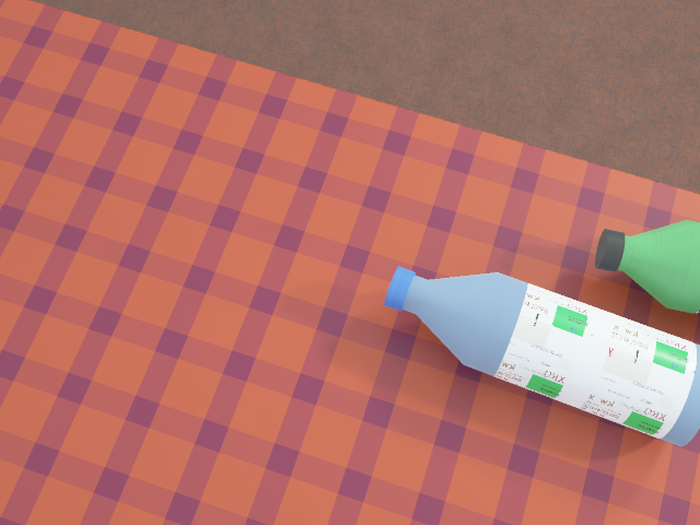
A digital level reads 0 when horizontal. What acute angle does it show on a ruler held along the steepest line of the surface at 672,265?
Approximately 40 deg.
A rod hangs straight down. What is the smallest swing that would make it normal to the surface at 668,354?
Approximately 17 deg.
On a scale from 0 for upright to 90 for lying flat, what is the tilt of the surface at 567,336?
Approximately 85 deg.
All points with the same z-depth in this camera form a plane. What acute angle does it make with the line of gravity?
Approximately 68 deg.
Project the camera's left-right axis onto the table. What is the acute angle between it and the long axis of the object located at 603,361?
Approximately 22 deg.
